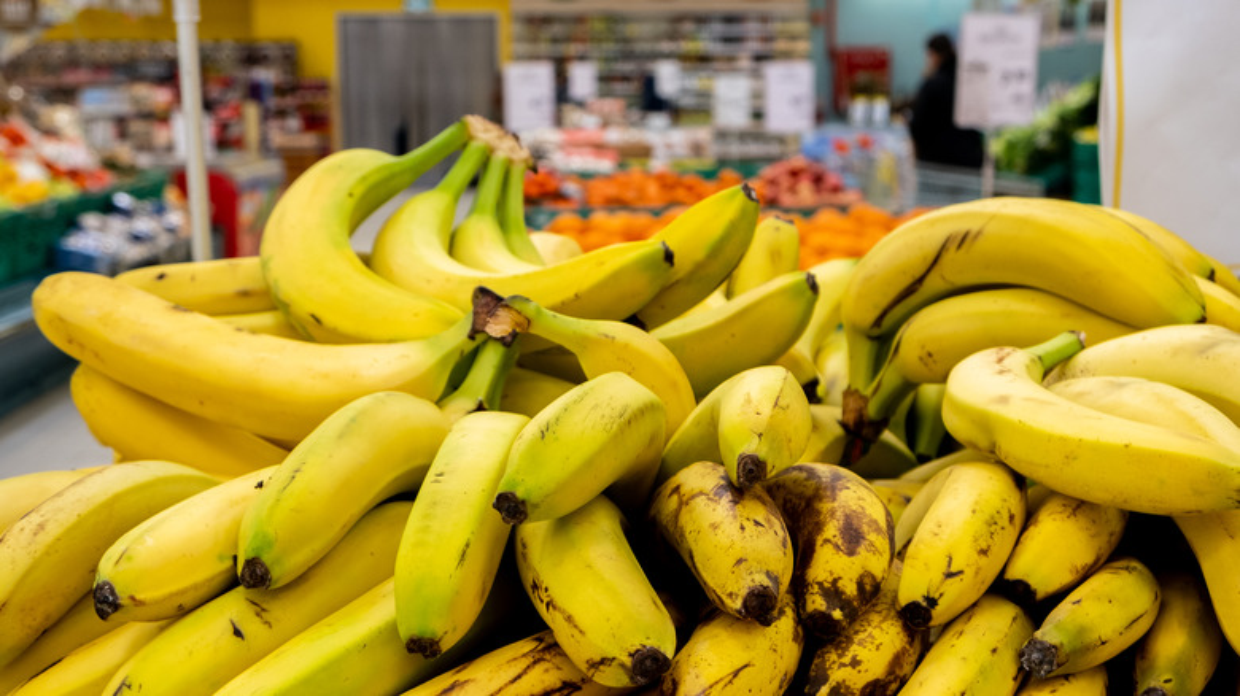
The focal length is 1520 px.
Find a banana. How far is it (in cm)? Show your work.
Position in the image: (231, 358)
Endpoints: (40, 326), (441, 393)
Apparent span = sqrt((441 - 40)^2 + (393 - 326)^2) = 407 px
True span ≈ 18.5 cm
Distance from the camera = focal length * true span / apparent span = 1520 * 18.5 / 407 = 69.1 cm
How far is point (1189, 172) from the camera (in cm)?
90.9
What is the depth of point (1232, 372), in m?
0.64
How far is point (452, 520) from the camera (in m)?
0.61
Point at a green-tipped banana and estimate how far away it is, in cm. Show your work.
Position in the image: (337, 477)
Endpoints: (237, 572), (426, 401)
Apparent span = sqrt((426 - 237)^2 + (572 - 401)^2) = 255 px
True span ≈ 10.4 cm
Distance from the camera = focal length * true span / apparent span = 1520 * 10.4 / 255 = 62.0 cm
